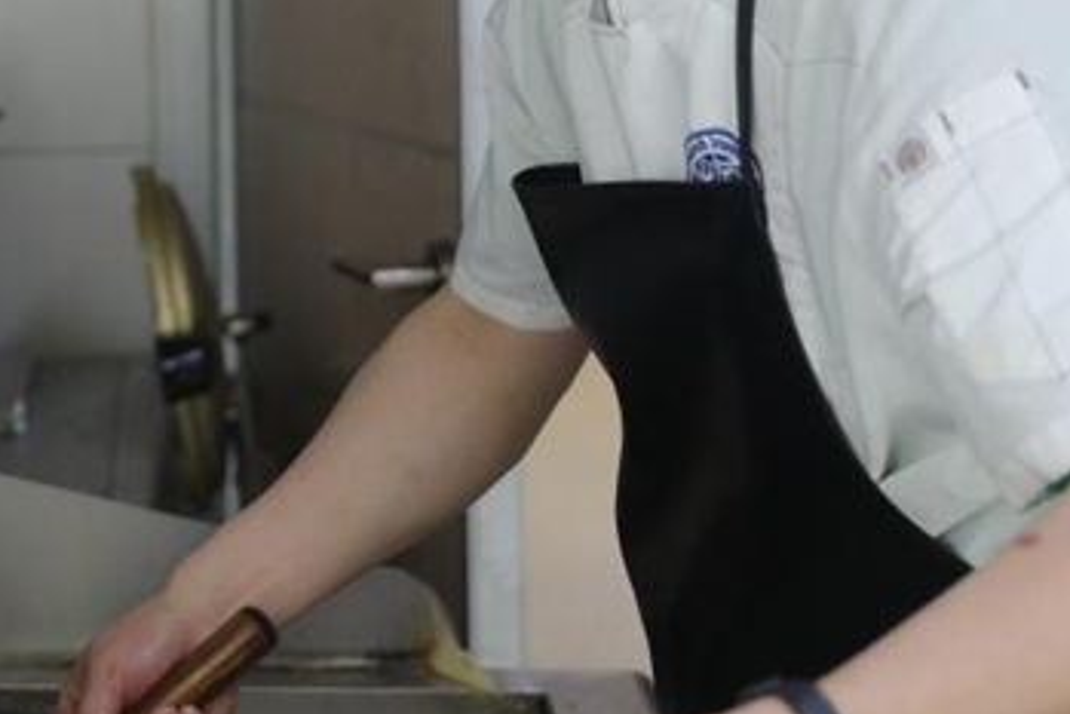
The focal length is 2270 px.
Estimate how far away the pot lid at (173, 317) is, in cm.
216.4
